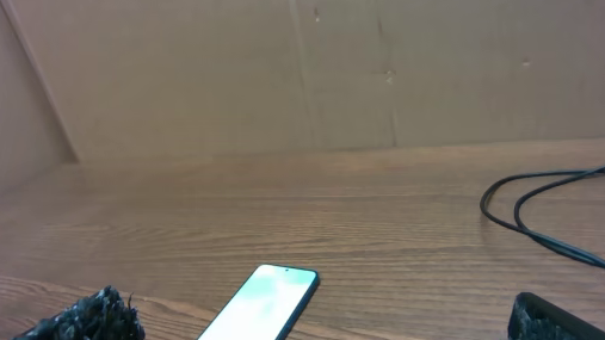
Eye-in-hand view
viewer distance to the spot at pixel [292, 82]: 67.3 cm
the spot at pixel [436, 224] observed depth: 42.6 cm
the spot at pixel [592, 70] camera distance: 48.2 cm
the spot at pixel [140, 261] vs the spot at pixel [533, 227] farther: the spot at pixel [140, 261]
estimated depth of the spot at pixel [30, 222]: 72.3 cm
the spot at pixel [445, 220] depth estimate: 42.9 cm
